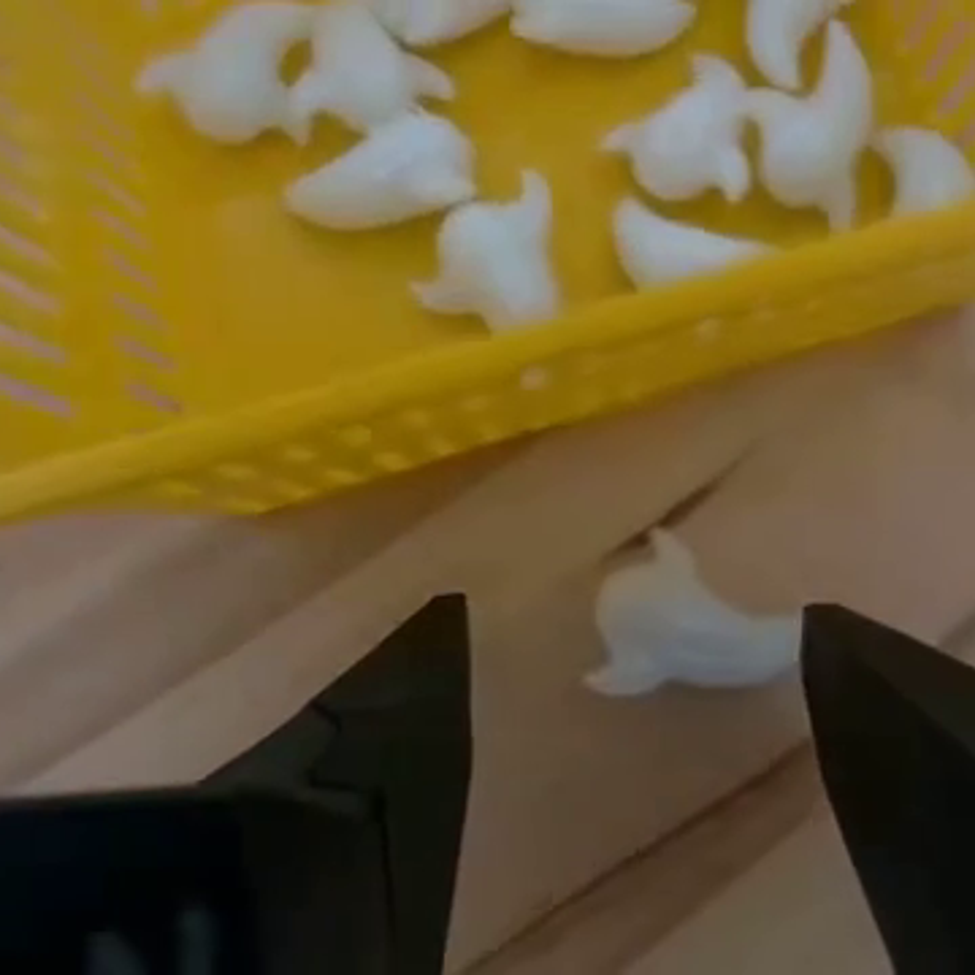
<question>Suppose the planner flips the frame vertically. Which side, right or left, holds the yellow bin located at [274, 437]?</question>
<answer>left</answer>
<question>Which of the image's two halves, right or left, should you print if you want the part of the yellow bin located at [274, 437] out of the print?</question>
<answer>right</answer>
